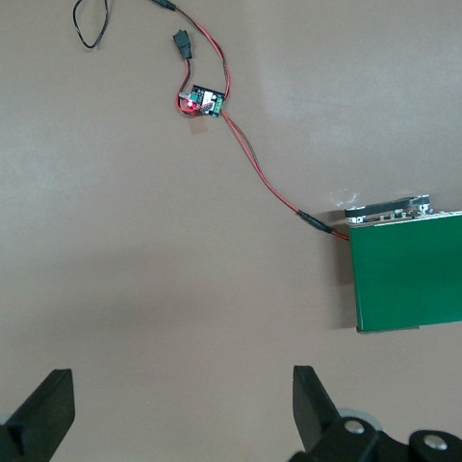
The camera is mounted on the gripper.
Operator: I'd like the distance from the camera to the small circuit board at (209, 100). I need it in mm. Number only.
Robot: 543
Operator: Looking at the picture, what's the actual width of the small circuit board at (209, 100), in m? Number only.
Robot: 0.033
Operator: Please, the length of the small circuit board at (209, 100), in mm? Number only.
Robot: 51
